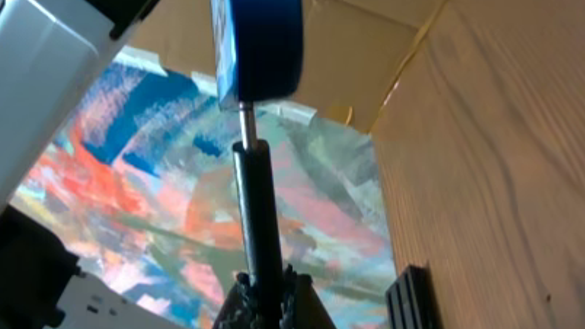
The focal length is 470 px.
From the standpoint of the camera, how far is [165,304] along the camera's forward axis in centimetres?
128.3

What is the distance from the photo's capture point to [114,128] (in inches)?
36.04

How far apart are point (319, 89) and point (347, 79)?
0.052 meters

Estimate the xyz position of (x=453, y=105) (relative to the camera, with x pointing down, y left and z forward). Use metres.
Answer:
(-0.074, -0.199, 0.602)

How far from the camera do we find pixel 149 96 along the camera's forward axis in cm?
86.9

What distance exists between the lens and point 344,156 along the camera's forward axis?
93.9 centimetres

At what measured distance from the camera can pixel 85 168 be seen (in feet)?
3.215

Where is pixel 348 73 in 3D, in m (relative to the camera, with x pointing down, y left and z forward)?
(-0.155, -0.094, 0.807)

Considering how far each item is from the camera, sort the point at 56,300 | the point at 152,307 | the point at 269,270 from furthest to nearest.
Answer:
the point at 152,307, the point at 56,300, the point at 269,270

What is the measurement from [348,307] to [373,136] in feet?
1.856

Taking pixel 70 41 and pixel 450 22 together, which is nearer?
pixel 70 41

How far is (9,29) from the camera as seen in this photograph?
8.37 inches

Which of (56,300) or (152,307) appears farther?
(152,307)

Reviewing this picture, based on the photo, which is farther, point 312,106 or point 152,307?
point 152,307

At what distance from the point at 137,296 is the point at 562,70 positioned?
3.776 ft

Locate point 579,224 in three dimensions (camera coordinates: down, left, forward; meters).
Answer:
(0.045, -0.215, 0.371)

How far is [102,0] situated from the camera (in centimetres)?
21.4

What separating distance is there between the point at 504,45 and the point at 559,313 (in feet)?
0.967

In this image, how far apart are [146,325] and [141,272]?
920mm

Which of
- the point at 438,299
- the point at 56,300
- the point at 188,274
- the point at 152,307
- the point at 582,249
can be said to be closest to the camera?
the point at 56,300

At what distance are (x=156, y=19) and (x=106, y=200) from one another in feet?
1.540

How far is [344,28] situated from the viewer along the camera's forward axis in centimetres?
75.3

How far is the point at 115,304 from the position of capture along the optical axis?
0.336m
